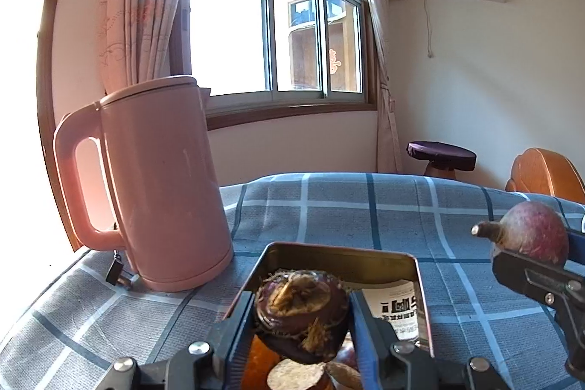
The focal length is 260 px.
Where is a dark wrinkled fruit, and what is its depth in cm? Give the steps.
Location: (301, 309)
Opposite edges: (255, 315), (347, 318)
Apparent span = √((347 − 255)² + (318 − 315)²) = 92 px
True span ≈ 3.8 cm
Distance from the camera = focal length × true span / apparent span = 260 × 3.8 / 92 = 10.7 cm
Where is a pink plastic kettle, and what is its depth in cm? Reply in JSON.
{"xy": [149, 129], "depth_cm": 20.6}
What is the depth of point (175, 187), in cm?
24.5
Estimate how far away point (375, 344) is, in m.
0.079
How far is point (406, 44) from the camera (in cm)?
190.0
